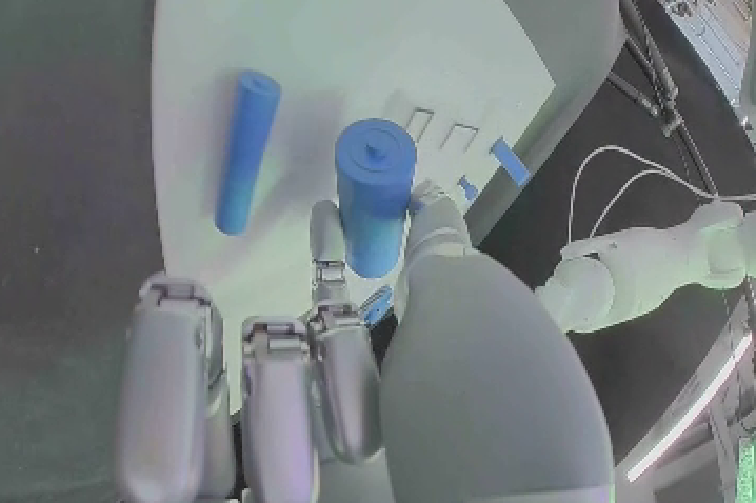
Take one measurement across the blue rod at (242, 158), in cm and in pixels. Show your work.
Physical size ≈ 5.0 cm
Edge pixels: (225, 234), (262, 74)
Apparent size = √((262 − 225)² + (234 − 74)²) = 164 px
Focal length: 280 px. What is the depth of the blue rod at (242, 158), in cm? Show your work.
Depth = focal length × physical size / apparent size = 280 × 5.0 / 164 = 8.5 cm
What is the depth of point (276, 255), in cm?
16.2
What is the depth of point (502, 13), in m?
0.135
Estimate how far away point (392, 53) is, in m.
0.112
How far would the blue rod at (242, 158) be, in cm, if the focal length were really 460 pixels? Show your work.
Depth = focal length × physical size / apparent size = 460 × 5.0 / 164 = 14.0 cm
